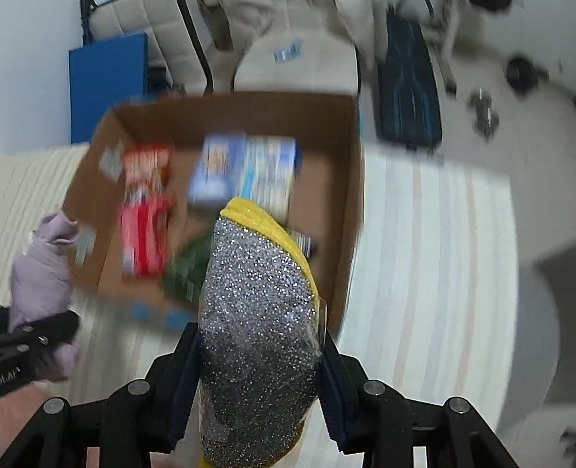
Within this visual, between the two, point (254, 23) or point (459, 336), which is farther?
point (254, 23)

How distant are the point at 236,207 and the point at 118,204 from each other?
1.061 feet

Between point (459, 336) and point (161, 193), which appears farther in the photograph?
point (161, 193)

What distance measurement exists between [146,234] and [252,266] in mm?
265

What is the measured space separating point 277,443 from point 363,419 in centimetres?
5.2

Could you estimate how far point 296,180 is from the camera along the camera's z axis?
330 millimetres

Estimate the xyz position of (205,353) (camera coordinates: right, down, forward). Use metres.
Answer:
(-0.029, 0.043, 0.099)

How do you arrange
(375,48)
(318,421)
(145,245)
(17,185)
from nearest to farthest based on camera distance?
(318,421) < (145,245) < (17,185) < (375,48)

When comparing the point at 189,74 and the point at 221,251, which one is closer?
the point at 221,251

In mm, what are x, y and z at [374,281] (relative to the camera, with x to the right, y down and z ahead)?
(87, 46, 289)

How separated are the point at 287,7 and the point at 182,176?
94.4 cm

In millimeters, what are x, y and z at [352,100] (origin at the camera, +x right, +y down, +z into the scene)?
(66, -132, 271)

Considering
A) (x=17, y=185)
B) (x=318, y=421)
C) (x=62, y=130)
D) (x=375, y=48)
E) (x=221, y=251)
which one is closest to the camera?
(x=221, y=251)

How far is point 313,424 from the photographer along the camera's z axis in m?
0.243

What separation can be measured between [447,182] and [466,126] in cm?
125.8

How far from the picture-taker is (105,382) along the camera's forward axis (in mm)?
267

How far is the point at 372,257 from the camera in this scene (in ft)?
0.977

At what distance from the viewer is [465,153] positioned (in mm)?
1182

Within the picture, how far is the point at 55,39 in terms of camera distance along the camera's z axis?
0.587 metres

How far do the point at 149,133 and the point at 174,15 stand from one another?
0.646m

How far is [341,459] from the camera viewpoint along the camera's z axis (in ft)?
0.739

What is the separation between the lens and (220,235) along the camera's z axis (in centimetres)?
11.1

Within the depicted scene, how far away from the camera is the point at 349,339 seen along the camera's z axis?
27.0cm
